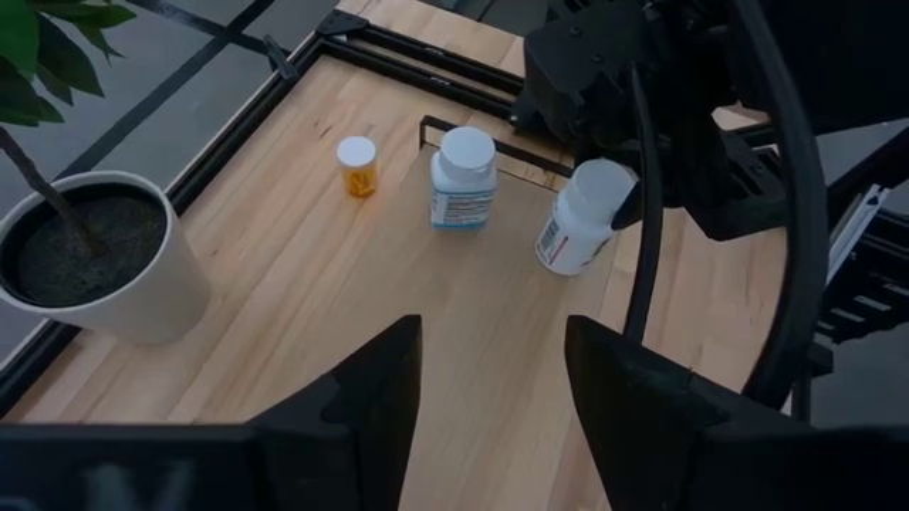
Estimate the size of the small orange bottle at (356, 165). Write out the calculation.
True size ≈ 7.3 cm
Endpoints: (355, 136), (359, 197)
Size in the image = √((359 - 355)² + (197 - 136)²) = 61 px
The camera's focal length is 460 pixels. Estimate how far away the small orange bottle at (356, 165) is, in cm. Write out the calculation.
Distance from the camera = focal length · true size / size in the image = 460 · 7.3 / 61 = 55.0 cm
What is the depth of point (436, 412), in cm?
31.9
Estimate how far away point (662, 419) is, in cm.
6.7
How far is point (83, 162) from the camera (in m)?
1.631
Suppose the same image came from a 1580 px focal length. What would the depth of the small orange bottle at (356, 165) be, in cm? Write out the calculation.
Distance from the camera = focal length · true size / size in the image = 1580 · 7.3 / 61 = 189.1 cm
